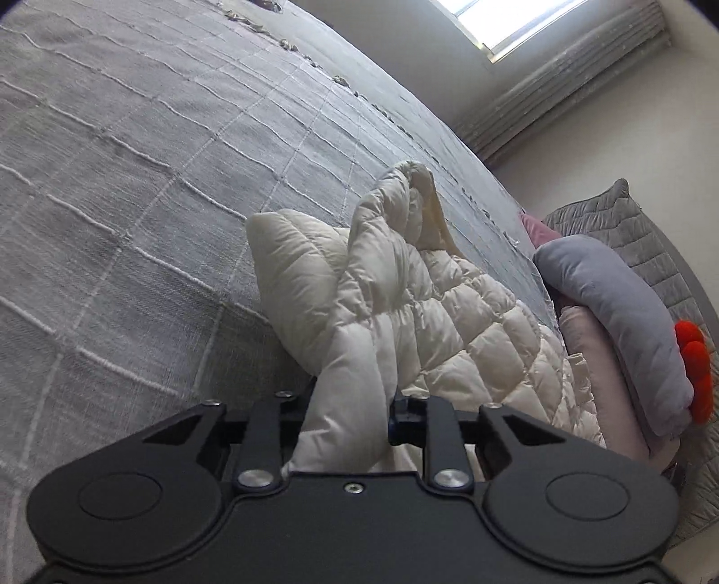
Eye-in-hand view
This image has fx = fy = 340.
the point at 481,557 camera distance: 39mm
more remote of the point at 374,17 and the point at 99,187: the point at 374,17
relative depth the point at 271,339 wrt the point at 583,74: -1343mm
